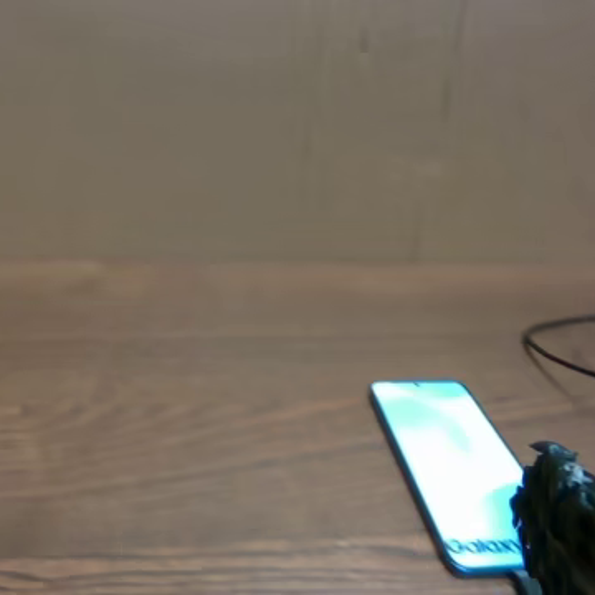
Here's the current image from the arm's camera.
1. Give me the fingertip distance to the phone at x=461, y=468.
291 mm in a straight line.
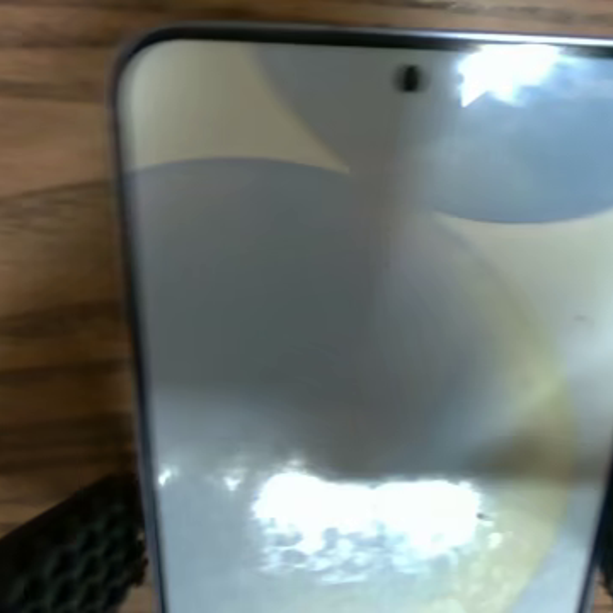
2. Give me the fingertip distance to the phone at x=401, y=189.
55 mm in a straight line.
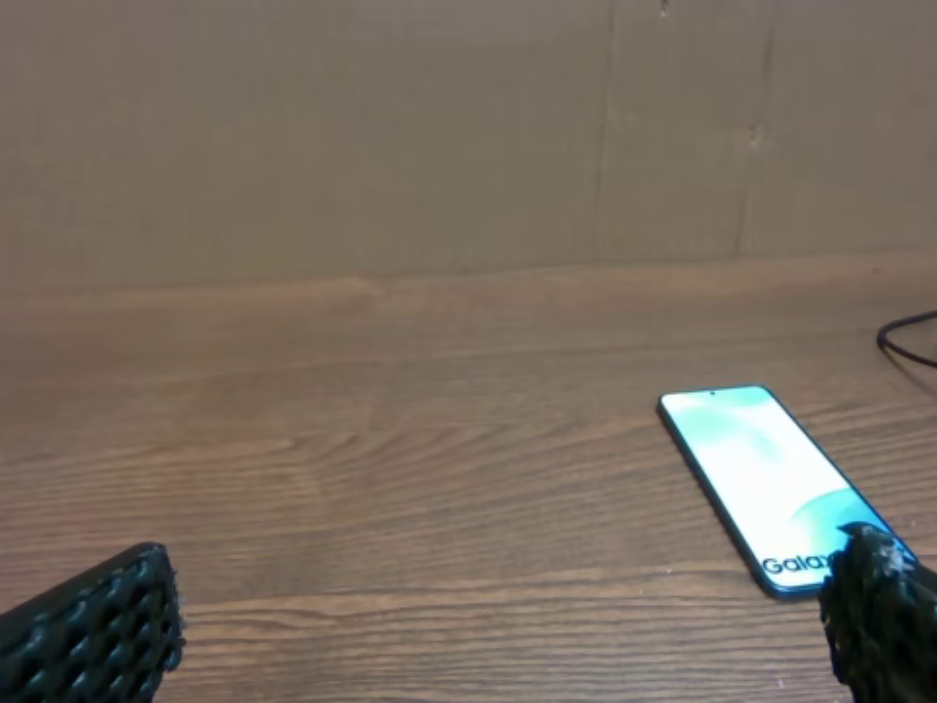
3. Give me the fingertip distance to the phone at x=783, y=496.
289 mm in a straight line.
